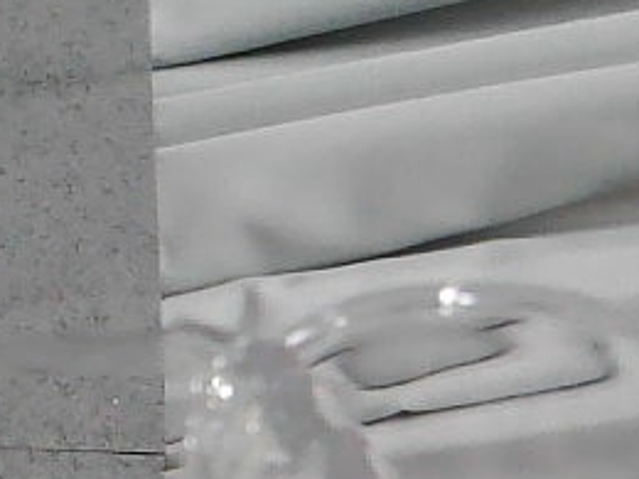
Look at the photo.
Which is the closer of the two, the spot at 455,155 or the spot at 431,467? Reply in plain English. In the depth comparison of the spot at 455,155 and the spot at 431,467, the closer one is the spot at 431,467.
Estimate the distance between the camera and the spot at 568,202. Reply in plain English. Looking through the camera, the spot at 568,202 is about 609 mm away.
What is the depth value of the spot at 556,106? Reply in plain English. The estimated depth of the spot at 556,106 from the camera is 581 mm.
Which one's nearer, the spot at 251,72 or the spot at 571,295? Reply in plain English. Comparing how far the spot at 251,72 and the spot at 571,295 are from the camera, the nearer is the spot at 571,295.
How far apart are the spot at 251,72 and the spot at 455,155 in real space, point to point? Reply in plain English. The real-world distance between the spot at 251,72 and the spot at 455,155 is approximately 130 mm.
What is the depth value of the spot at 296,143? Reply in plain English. From the lens, the spot at 296,143 is about 633 mm away.
